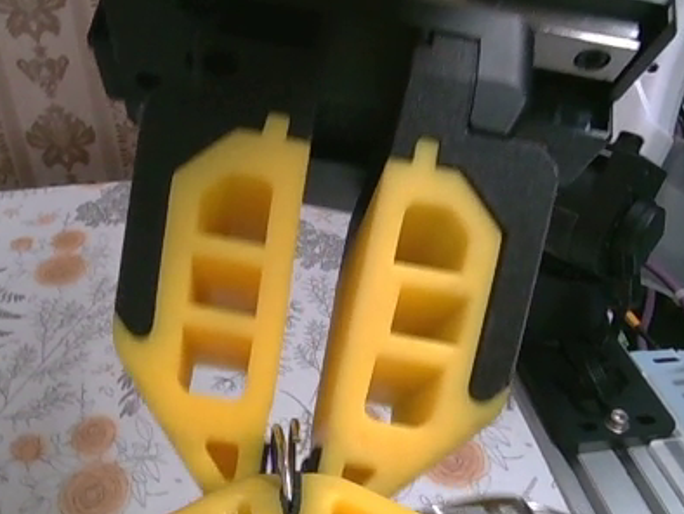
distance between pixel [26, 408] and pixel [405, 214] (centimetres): 38
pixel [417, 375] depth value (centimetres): 11
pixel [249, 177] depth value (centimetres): 10
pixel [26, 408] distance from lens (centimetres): 41
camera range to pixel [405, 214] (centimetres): 11
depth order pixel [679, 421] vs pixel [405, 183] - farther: pixel [679, 421]
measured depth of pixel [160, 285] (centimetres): 10
